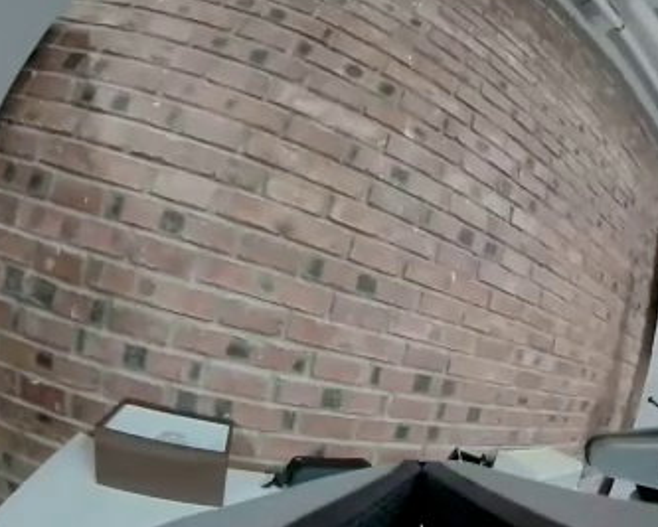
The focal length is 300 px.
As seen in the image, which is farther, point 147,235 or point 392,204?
point 392,204

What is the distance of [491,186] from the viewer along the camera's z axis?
26.09 inches

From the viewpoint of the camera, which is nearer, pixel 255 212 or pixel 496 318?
pixel 255 212

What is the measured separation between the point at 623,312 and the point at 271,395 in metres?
1.286

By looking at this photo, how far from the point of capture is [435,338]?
60.3 cm

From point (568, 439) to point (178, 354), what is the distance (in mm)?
1170

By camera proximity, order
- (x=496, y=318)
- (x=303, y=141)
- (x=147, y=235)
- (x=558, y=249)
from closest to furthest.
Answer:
1. (x=147, y=235)
2. (x=303, y=141)
3. (x=496, y=318)
4. (x=558, y=249)

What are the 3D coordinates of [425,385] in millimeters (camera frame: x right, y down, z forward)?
(204, 268, 590)

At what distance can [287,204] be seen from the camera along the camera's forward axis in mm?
559

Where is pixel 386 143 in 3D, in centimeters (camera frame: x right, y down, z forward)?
(10.8, -25.2, 60.7)

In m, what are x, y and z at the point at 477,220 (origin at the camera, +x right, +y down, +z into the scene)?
(0.340, -0.113, 0.646)

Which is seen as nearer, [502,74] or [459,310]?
[459,310]

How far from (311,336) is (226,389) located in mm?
180

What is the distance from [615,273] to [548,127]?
0.613 metres

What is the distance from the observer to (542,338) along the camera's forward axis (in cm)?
67.6

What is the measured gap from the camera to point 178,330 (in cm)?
50.5

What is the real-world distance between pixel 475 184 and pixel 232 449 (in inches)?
30.15

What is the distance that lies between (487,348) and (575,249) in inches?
18.79

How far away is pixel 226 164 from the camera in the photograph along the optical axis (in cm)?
54.1

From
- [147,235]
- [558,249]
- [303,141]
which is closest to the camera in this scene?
[147,235]

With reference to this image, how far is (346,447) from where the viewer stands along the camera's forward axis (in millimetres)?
543

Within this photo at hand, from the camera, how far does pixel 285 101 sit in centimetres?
56.9

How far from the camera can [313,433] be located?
1.749ft
